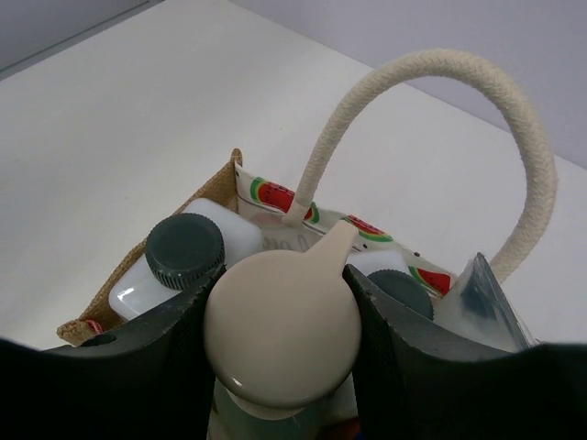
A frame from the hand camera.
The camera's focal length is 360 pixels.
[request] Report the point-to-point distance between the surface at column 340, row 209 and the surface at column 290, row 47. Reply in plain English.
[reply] A string stretched from the surface at column 340, row 209 to the surface at column 290, row 47 would measure 31.1 centimeters.
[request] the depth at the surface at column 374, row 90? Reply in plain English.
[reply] The surface at column 374, row 90 is at a depth of 14.8 centimeters.
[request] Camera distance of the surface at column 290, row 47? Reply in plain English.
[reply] The distance from the camera to the surface at column 290, row 47 is 56.0 centimeters.
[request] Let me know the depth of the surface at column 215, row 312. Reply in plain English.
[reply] The camera sees the surface at column 215, row 312 at a depth of 10.3 centimeters.
